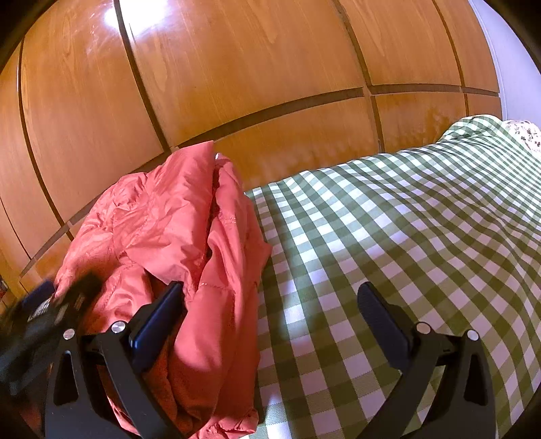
What distance separates the checked cloth at (405, 220) from pixel (187, 111)? Round it. Tell me briefly.
Answer:
The checked cloth at (405, 220) and pixel (187, 111) are 43 cm apart.
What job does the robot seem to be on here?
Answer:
It seems to be handling a piece of fabric, maybe to fold or move it.
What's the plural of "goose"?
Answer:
Geese
Estimate how far from the lens pixel (187, 111) is. Round it. Tell me briefly.
Answer:
By my estimate, pixel (187, 111) is 36 cm from the camera.
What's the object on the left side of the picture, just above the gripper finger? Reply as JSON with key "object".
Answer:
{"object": "crumpled red cloth"}
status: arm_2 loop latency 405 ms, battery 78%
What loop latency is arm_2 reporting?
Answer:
405 ms
How far off is the checked cloth at (405, 220) from whoever took this picture? Round it. Answer in a sentence.
Answer:
The checked cloth at (405, 220) is at a depth of 19 cm.
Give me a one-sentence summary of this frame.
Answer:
A wrist-camera view of black gripper fingers near a bunched-up red cloth on a green and white checked sheet, with a curved brown panelled surface behind.
